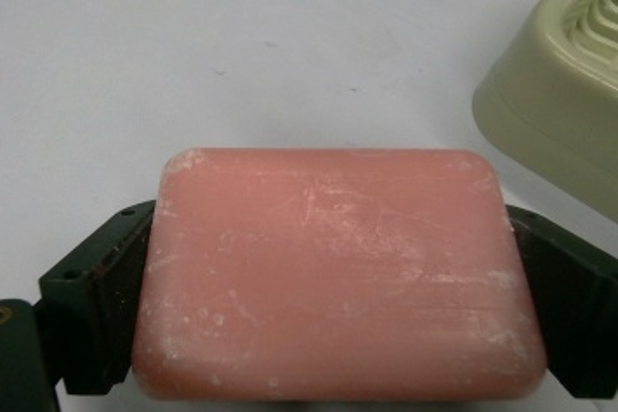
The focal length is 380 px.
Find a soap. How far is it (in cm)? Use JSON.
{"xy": [335, 289], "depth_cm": 6.7}
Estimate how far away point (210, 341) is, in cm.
6.3
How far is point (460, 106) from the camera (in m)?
0.13
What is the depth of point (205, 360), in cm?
6.2
